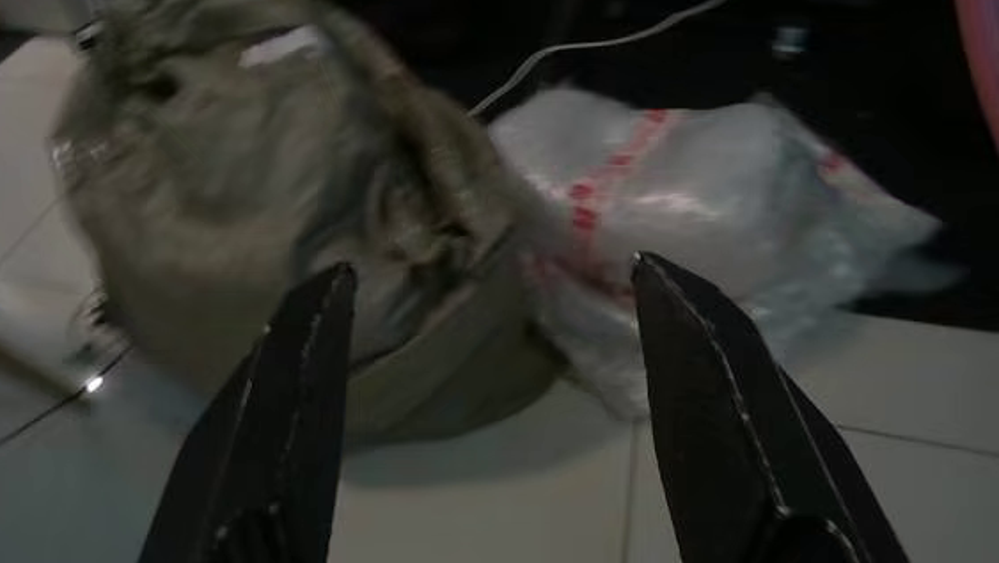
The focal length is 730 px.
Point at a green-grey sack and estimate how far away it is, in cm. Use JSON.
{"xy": [247, 144], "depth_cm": 72.5}
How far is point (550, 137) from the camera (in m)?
0.986
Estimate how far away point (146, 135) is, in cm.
77.7
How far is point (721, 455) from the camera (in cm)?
8.0
